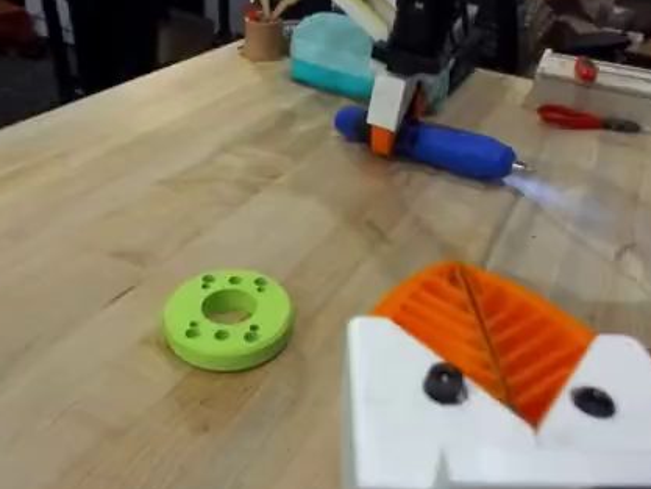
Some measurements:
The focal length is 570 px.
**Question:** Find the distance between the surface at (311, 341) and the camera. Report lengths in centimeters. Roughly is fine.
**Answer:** The depth is 39cm.

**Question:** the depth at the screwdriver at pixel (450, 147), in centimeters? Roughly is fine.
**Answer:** Depth: 58cm.

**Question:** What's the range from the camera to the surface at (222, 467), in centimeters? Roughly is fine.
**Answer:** 31cm, roughly.

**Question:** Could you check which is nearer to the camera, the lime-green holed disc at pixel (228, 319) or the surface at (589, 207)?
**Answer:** The lime-green holed disc at pixel (228, 319), I think.

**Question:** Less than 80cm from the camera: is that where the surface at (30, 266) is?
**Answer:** yes

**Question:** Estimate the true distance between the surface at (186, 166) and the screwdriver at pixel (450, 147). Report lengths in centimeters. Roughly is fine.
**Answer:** It's about 27cm.

